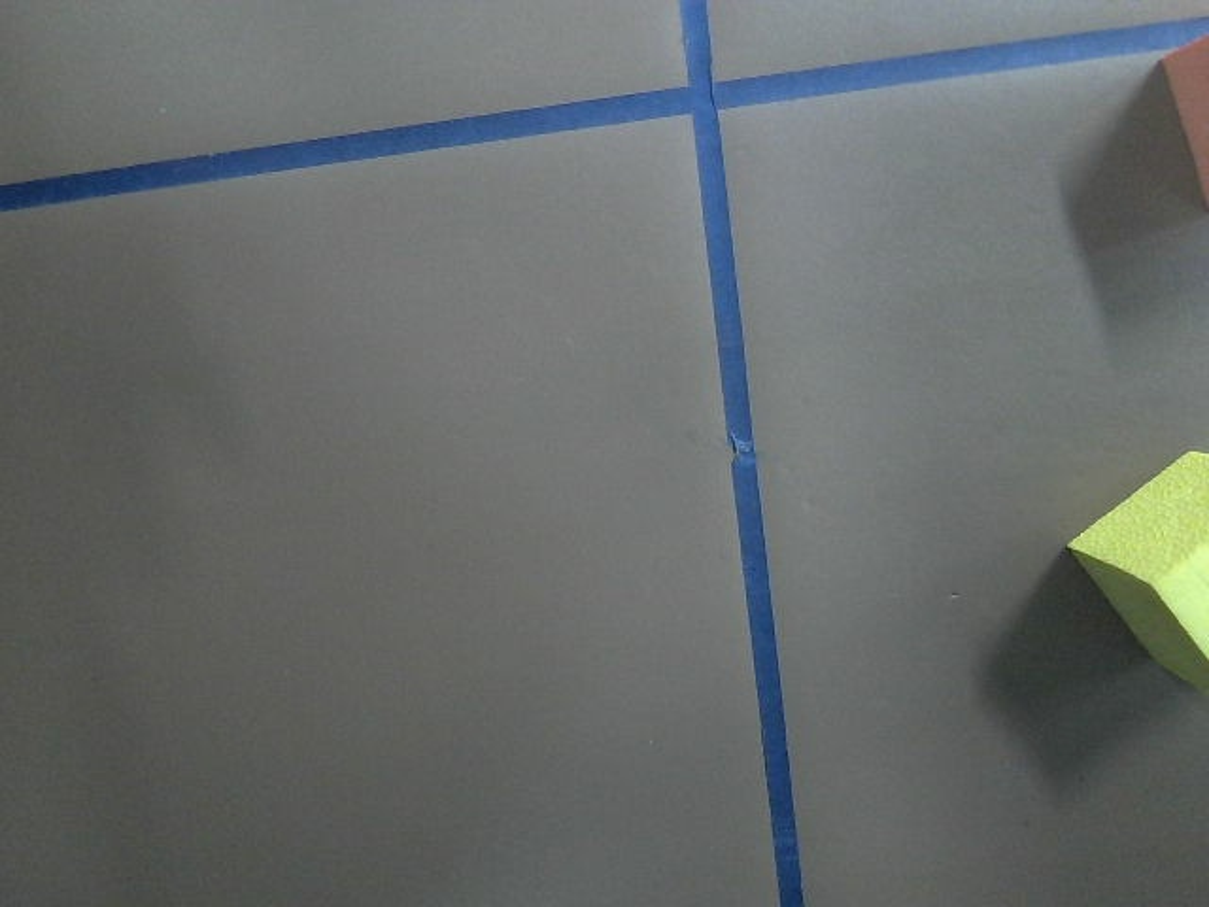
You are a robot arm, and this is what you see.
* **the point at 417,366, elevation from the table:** 0 mm
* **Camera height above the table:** 342 mm
